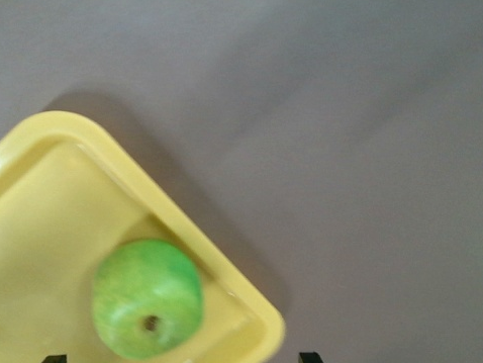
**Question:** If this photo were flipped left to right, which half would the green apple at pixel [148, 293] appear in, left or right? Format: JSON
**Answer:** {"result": "right"}

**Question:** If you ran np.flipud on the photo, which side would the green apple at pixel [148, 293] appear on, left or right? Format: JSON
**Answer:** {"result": "left"}

